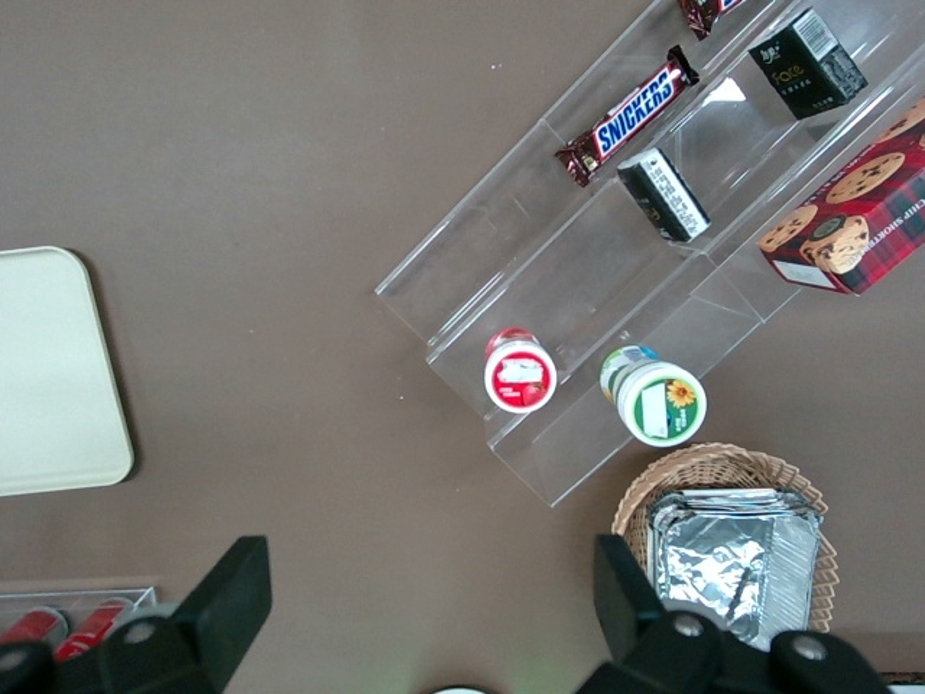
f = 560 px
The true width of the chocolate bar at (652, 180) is 35 millimetres.
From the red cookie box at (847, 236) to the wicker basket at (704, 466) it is 313 millimetres.
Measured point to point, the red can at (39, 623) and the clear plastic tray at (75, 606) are 34 millimetres apart.
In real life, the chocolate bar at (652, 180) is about 77 millimetres long.
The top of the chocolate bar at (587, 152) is 51 millimetres above the table.
